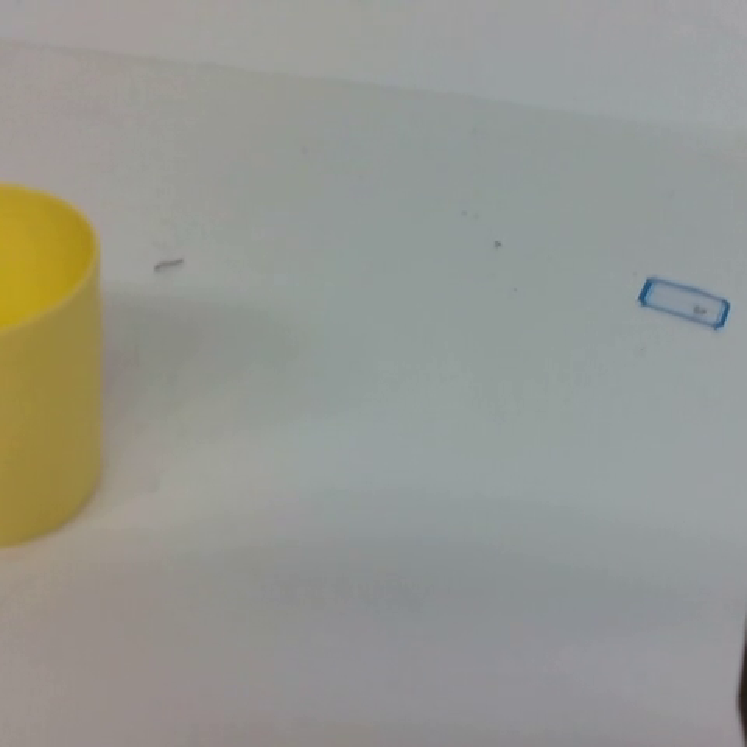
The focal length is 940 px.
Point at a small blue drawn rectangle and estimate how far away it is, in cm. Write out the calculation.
Location: (685, 302)
Endpoints: (643, 288), (727, 316)
Span in pixels = √((727 - 643)² + (316 - 288)²) = 89 px
Physical span ≈ 3.9 cm
Depth = focal length · physical span / span in pixels = 940 · 3.9 / 89 = 41.2 cm
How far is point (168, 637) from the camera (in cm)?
27.3
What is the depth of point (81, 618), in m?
0.274
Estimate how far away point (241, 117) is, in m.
0.496
